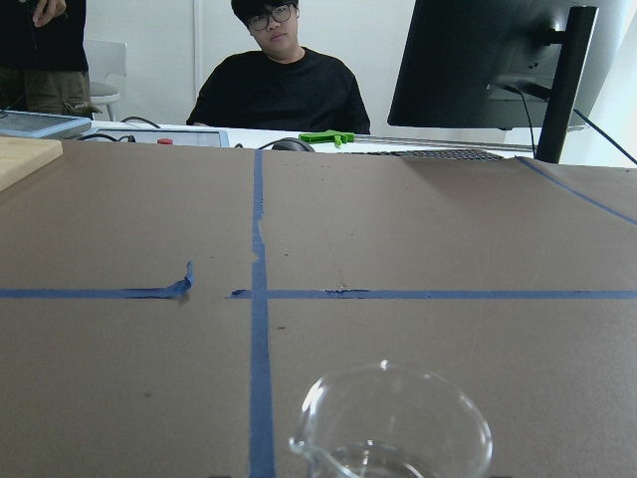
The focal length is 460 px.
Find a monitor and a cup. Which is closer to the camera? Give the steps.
Monitor: at (472, 54), depth ≈ 72.5 cm
Cup: at (383, 418), depth ≈ 20.6 cm
Depths: 20.6 < 72.5
Closer: cup
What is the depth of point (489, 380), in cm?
23.7
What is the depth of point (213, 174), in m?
0.530
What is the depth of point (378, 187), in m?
0.537
